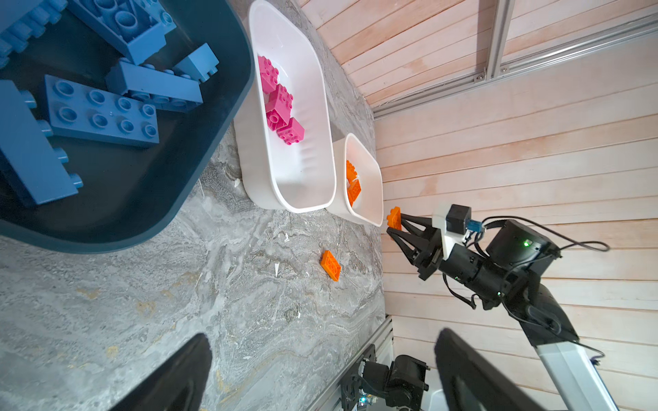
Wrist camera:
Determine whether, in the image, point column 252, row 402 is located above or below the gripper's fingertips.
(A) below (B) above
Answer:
A
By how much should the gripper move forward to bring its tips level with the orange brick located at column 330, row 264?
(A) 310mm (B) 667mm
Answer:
A
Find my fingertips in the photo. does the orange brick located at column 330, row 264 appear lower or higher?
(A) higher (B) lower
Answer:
A
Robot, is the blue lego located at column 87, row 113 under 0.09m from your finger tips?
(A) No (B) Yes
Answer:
A
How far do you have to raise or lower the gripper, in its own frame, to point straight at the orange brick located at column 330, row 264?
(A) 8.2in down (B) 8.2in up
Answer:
A
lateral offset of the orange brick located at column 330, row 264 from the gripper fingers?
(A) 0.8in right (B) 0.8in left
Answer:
A
